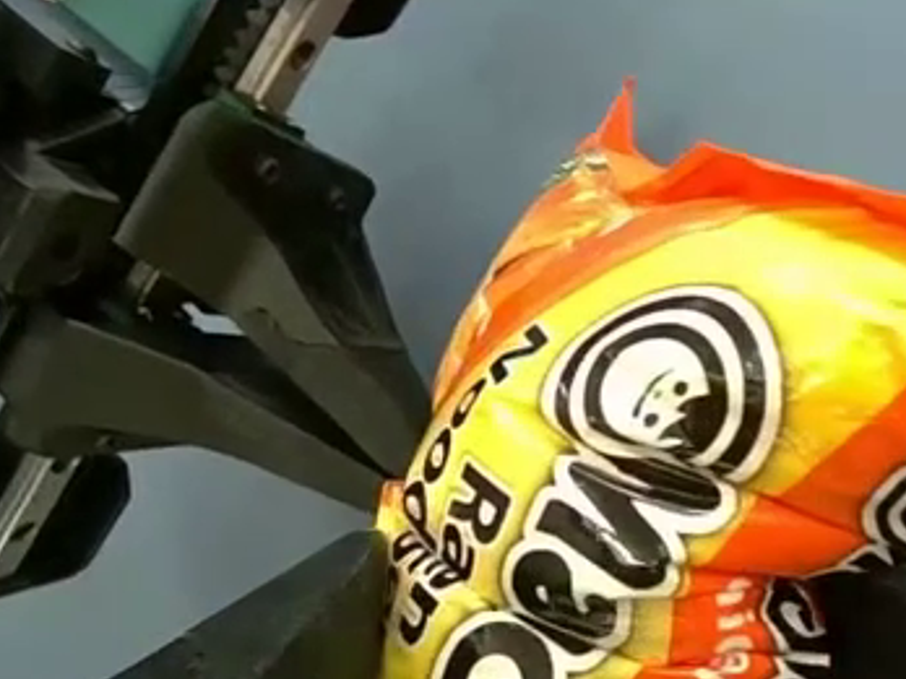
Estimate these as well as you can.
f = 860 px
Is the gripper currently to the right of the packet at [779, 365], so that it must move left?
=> no
